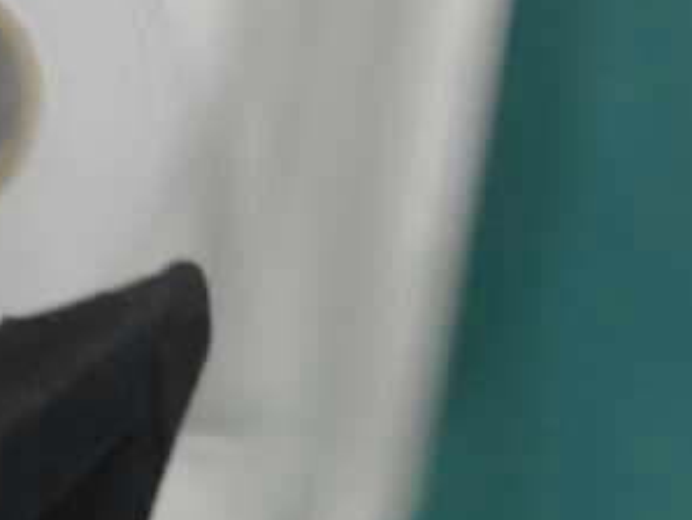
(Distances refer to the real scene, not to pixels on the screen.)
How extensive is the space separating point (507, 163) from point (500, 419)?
39 millimetres

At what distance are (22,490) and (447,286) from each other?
0.11 meters

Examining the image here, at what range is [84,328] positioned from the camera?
13.9 cm

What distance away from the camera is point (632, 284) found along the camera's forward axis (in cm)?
22.2

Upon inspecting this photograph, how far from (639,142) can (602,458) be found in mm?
48

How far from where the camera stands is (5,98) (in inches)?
8.91

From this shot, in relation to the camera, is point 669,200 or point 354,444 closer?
point 354,444

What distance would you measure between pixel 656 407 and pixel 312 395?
0.176ft

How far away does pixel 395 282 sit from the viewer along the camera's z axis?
7.29 inches

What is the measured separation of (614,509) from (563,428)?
0.048 ft

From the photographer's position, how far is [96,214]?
224 mm

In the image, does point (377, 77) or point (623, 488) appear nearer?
point (377, 77)

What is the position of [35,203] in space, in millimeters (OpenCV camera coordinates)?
(-46, -9, 223)

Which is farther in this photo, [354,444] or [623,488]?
[623,488]

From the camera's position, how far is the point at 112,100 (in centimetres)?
22.6

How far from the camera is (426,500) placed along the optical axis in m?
0.23

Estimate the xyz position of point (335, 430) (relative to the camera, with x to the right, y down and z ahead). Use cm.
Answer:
(-0.1, 2.3, 19.6)

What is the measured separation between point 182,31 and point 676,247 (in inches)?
3.23

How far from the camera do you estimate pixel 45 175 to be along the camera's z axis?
224 mm

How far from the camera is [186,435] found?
224 millimetres

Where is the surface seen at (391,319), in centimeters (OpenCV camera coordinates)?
(0.6, 0.7, 18.6)
